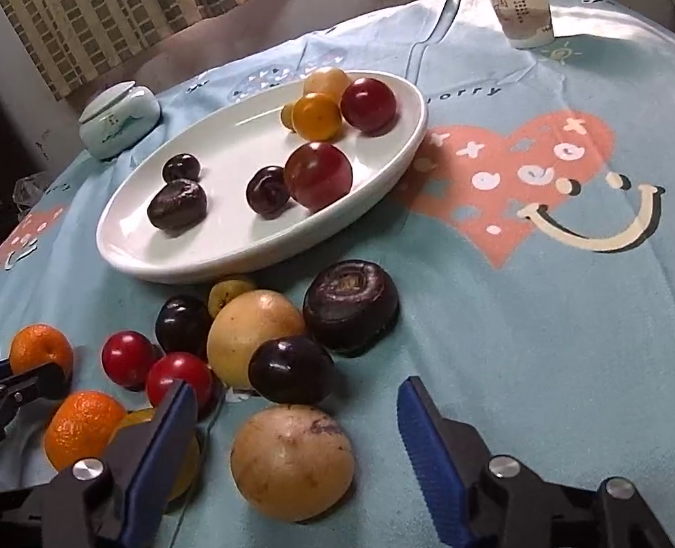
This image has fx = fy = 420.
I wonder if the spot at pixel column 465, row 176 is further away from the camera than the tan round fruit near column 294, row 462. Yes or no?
yes

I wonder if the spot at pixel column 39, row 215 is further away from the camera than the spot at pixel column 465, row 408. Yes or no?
yes

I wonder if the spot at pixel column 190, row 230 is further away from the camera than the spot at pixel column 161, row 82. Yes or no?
no

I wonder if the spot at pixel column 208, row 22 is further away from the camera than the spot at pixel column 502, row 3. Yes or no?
yes

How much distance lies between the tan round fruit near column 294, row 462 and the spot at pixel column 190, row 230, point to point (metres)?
about 0.208 meters

